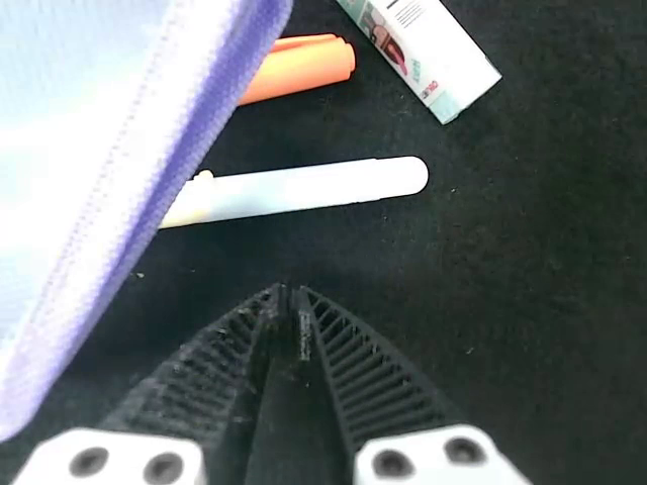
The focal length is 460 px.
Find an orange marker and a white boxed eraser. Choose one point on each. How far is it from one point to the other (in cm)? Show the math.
Orange marker: pixel (292, 71), depth ≈ 14.2 cm
White boxed eraser: pixel (421, 45), depth ≈ 14.3 cm
Difference across the image ≈ 4.1 cm
Depth difference = 14.3 - 14.2 = 0.1 cm
Distance = √(difference across the image² + depth difference²) = √(4.1² + 0.1²) = 4.1 cm
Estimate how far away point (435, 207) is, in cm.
15.8
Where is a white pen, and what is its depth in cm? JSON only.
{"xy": [304, 190], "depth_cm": 14.1}
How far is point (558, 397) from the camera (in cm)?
16.0
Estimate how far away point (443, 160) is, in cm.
15.9
